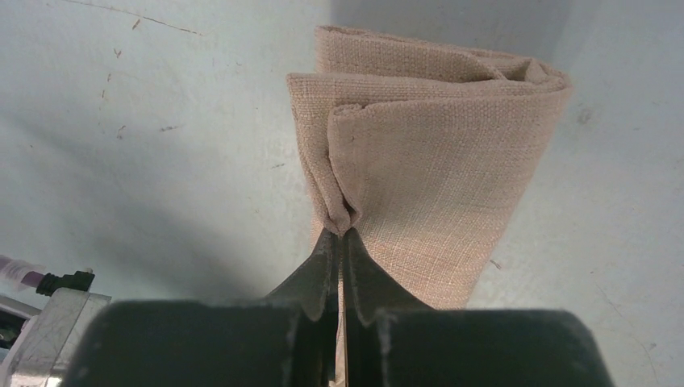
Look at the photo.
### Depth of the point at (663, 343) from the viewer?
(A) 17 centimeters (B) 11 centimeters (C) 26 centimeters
A

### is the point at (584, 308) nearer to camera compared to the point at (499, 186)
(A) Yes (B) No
B

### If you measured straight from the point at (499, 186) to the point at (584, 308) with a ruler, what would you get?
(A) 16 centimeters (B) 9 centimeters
B

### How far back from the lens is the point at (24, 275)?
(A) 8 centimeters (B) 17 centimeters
B

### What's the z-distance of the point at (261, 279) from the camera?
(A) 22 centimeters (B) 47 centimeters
A

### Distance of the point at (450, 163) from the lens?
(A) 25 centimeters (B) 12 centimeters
B

